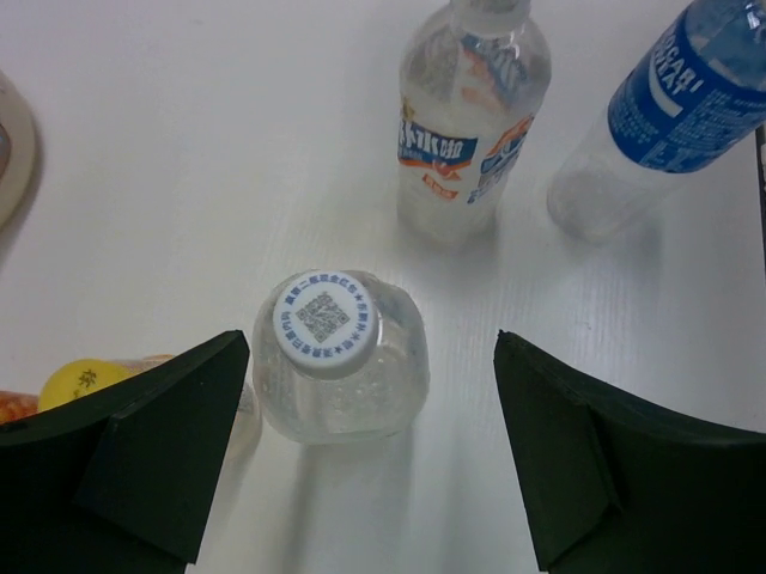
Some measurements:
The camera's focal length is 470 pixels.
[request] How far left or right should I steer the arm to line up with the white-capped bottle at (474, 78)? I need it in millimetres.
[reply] 45 mm right
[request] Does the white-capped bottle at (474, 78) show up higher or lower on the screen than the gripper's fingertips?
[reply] higher
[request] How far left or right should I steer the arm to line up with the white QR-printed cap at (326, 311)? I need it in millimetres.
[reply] 10 mm left
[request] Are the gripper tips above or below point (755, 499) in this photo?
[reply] above
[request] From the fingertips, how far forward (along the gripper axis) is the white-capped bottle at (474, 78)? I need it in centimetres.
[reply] 11.4 cm
